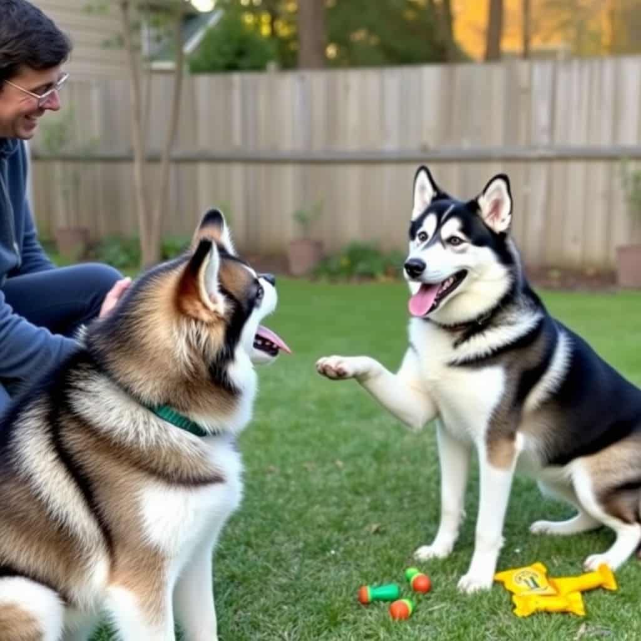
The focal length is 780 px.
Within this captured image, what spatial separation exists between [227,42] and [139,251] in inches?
241

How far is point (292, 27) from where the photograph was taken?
20734 millimetres

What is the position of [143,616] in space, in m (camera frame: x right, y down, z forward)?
(-0.48, 0.80, 2.10)

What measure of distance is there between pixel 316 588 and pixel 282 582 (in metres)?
0.14

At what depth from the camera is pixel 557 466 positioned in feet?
10.4

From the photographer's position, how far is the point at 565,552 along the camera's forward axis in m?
3.31

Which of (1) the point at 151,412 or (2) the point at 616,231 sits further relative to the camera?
(2) the point at 616,231

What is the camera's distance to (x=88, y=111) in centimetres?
1167

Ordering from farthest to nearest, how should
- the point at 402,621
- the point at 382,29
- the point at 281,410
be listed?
the point at 382,29 → the point at 281,410 → the point at 402,621

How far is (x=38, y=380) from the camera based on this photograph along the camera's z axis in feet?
7.58

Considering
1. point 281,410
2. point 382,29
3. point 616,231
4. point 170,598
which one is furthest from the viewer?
point 382,29

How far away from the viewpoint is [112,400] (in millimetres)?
2174

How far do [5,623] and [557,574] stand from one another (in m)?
2.11

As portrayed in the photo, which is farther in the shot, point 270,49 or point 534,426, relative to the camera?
point 270,49

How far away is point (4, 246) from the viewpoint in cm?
284

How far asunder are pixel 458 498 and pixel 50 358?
1.75 metres

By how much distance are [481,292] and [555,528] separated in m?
1.22

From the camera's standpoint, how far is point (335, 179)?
1045cm

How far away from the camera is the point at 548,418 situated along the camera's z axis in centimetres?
307

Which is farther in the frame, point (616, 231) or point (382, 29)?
point (382, 29)

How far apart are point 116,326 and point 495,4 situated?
621 inches

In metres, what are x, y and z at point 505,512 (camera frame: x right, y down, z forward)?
(0.77, 0.80, 3.26)

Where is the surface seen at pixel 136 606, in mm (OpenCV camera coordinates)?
(-495, 769, 2094)
